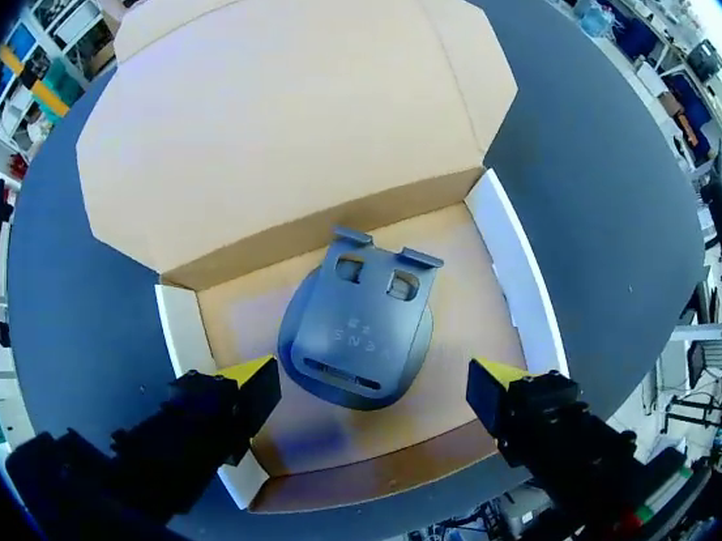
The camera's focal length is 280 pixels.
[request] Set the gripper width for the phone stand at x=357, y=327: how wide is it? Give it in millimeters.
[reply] The span of the phone stand at x=357, y=327 from edge to edge is 81 mm.
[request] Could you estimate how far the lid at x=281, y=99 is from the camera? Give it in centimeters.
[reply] The camera sees the lid at x=281, y=99 at a depth of 10.4 cm.
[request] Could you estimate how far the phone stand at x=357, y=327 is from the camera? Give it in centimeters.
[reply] The phone stand at x=357, y=327 sits 13.0 cm from the camera.
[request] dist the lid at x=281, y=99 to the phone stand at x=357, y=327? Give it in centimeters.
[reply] A string stretched from the lid at x=281, y=99 to the phone stand at x=357, y=327 would measure 11.3 cm.
